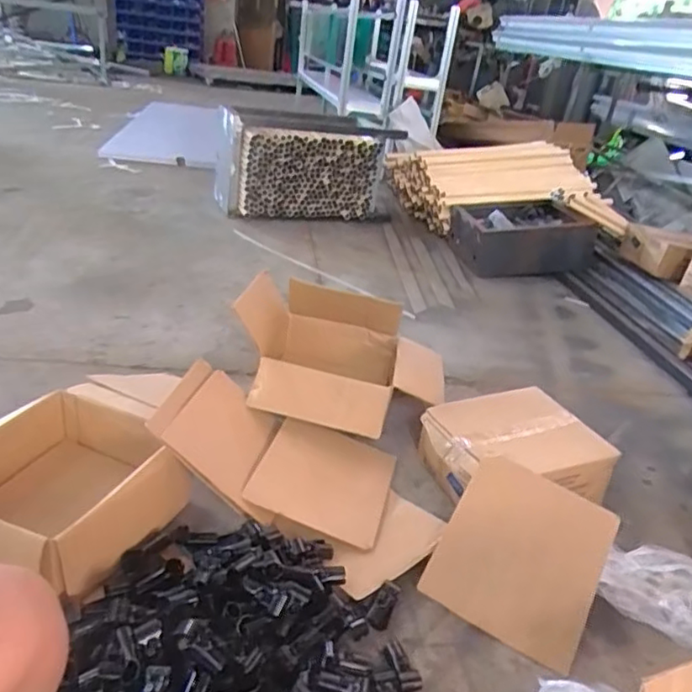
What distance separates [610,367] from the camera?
2033 mm

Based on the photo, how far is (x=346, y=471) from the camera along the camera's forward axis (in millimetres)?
1336

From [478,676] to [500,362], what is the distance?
1048 millimetres

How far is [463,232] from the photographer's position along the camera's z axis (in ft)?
9.16

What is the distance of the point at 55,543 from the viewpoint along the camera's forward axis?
35.58 inches

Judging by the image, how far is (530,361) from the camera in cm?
183.2

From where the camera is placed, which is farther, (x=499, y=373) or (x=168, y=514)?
(x=499, y=373)

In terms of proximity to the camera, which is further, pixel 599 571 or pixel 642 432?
pixel 642 432

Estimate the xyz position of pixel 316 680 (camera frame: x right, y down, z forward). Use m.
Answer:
(-0.042, 0.477, 0.858)

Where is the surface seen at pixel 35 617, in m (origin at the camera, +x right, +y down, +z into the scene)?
(-0.208, 0.182, 0.401)

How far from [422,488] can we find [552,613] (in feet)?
1.20

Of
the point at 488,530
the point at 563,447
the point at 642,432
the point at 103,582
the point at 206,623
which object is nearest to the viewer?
the point at 206,623

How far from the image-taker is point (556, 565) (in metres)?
1.05

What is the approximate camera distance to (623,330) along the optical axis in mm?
2269

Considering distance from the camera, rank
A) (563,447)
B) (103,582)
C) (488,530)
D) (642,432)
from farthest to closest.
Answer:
(642,432)
(563,447)
(488,530)
(103,582)

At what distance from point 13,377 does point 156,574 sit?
2.822 feet

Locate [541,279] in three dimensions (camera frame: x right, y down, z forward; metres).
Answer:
(0.834, -0.284, 2.621)

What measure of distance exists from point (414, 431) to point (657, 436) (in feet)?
2.24

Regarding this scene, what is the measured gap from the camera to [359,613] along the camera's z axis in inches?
38.65

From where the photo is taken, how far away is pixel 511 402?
4.520 ft

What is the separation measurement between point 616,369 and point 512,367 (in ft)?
1.51

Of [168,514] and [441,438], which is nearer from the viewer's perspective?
[168,514]

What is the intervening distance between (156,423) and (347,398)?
0.43 m
